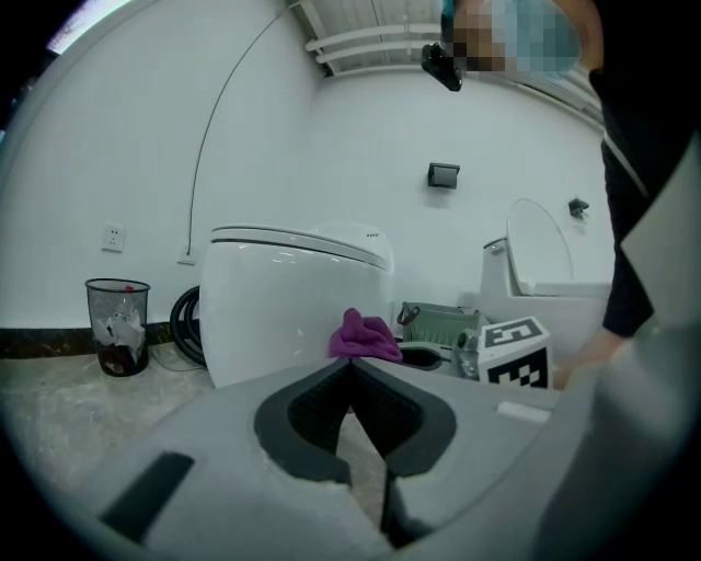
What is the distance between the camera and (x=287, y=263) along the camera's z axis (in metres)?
0.180

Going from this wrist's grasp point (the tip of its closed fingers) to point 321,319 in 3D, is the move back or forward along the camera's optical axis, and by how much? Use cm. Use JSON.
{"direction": "forward", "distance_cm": 8.8}

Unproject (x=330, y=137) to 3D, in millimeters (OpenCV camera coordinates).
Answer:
(-160, -1107, 1069)

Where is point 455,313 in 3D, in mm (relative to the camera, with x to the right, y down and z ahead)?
(371, 128, 526)

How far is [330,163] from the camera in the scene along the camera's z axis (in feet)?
3.446

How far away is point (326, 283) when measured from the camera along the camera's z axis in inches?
7.87

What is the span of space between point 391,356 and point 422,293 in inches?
30.44

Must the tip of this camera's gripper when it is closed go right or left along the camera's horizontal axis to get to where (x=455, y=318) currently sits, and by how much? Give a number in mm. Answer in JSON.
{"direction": "right", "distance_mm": 367}

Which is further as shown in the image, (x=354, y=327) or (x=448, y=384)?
(x=354, y=327)

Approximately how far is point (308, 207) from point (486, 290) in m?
1.132

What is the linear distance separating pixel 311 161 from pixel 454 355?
1411 mm

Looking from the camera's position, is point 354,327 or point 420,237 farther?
point 420,237

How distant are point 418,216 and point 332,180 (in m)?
0.627

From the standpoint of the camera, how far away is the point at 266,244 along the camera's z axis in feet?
0.577

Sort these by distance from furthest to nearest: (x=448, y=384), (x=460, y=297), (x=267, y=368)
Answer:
(x=460, y=297), (x=267, y=368), (x=448, y=384)

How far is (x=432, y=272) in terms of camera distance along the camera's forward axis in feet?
2.829

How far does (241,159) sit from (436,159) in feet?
3.896

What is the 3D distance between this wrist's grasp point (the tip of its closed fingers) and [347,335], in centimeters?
7.5

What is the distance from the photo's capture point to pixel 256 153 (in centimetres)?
81.4

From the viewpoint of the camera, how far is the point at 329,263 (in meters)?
0.199

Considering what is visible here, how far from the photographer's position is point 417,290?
34.55 inches

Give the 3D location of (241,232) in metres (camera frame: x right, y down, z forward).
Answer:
(-0.132, -0.055, 0.176)

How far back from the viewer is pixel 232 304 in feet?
0.584

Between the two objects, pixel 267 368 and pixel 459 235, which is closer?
pixel 267 368

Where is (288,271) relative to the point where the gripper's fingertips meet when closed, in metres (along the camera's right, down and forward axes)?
(-0.078, -0.061, 0.071)

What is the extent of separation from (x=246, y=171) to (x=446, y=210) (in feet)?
3.925

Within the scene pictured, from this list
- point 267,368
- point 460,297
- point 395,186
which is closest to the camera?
point 267,368
